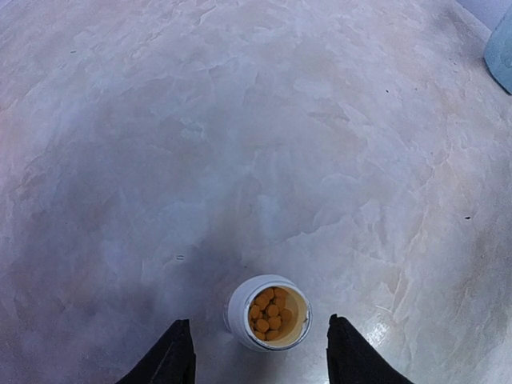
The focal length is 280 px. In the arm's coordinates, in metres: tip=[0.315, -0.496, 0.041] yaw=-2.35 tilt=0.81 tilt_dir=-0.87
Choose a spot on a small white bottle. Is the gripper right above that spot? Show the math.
Small white bottle: pixel (268, 314)
Where the gripper would land: (260, 332)
Gap right in the image ≈ 0.001 m
Gap up in the image ≈ 0.008 m
Image right, in the arm's axes = (cos(yaw), sin(yaw)) = (cos(-2.35), sin(-2.35)) = (-0.703, -0.711)
Image up, in the arm's axes = (-sin(yaw), cos(yaw)) = (0.711, -0.703)
Move = gap right × image right + gap up × image up = 0.001 × (-0.703, -0.711) + 0.008 × (0.711, -0.703) = (0.005, -0.006) m
Target = tip + move = (0.315, -0.496) + (0.005, -0.006) = (0.320, -0.502) m
Length of the move = √(0.005² + (-0.006)²) = 0.008 m
Lined up (within 0.02 m)? 0.008 < 0.02, so yes
